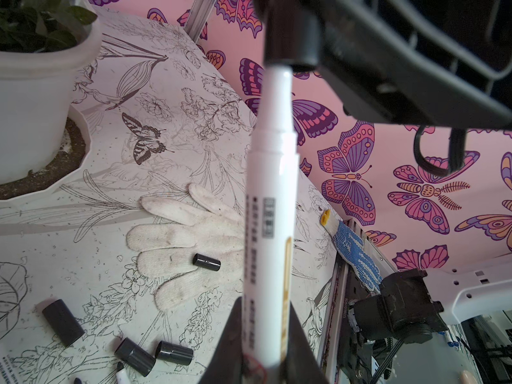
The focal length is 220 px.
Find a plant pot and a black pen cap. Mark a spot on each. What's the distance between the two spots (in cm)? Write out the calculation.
Plant pot: pixel (19, 85), depth ≈ 13.9 cm
Black pen cap: pixel (170, 352), depth ≈ 20.6 cm
Difference across the image ≈ 22.1 cm
Depth difference = 20.6 - 13.9 = 6.7 cm
Distance = √(difference across the image² + depth difference²) = √(22.1² + 6.7²) = 23.1 cm
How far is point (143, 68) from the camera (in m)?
0.418
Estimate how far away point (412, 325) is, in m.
0.320
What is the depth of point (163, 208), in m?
0.281
